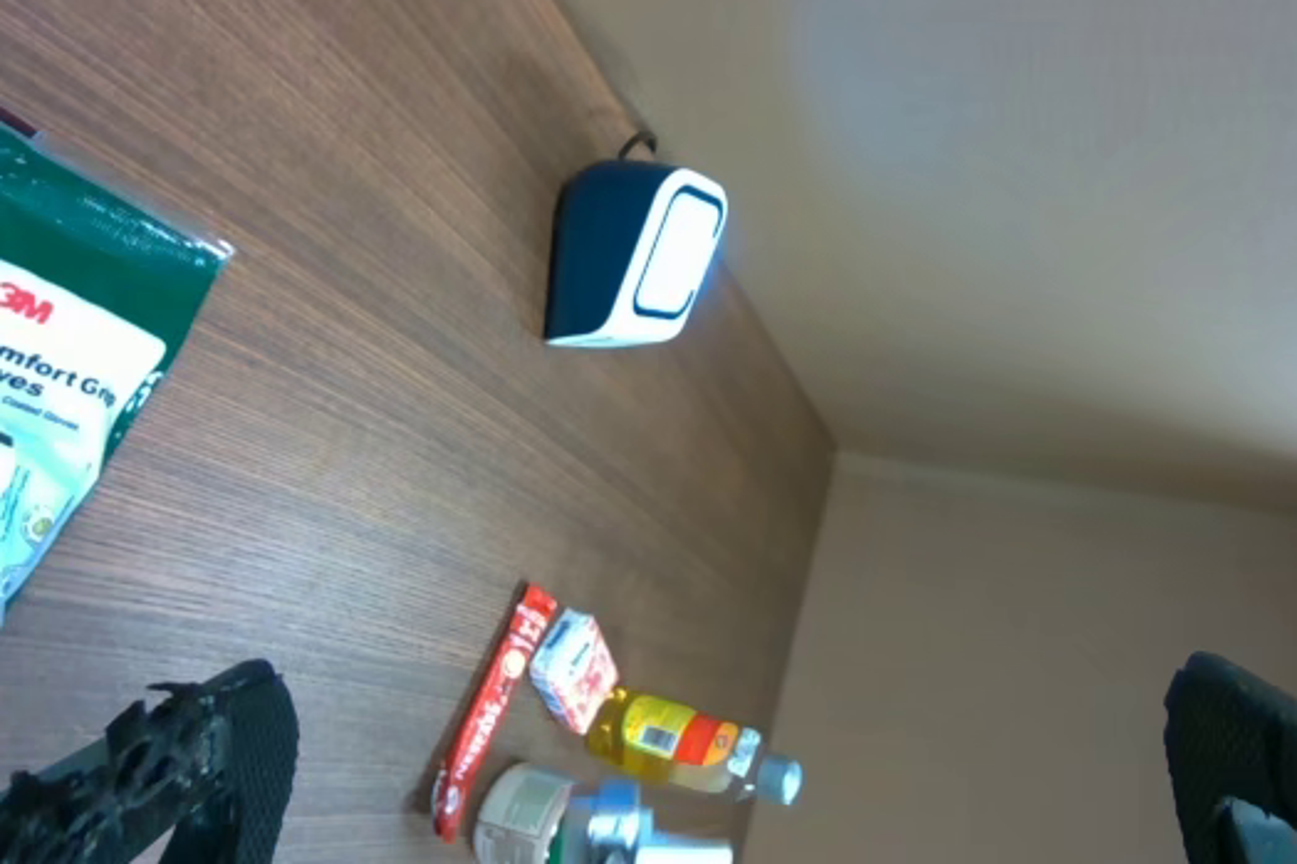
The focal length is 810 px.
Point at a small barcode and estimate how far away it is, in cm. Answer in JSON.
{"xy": [657, 738], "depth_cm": 60.7}
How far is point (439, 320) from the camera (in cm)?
42.9
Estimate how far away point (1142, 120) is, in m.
0.449
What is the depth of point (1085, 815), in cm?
90.3
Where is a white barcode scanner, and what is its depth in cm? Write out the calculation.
Pixel: (639, 216)
Opposite edges: (628, 344), (646, 162)
Apparent span = √((646 - 628)² + (344 - 162)²) = 183 px
Actual span ≈ 11.0 cm
Distance from the camera = focal length × actual span / apparent span = 810 × 11.0 / 183 = 48.7 cm
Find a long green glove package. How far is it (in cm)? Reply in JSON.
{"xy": [85, 278], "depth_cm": 26.4}
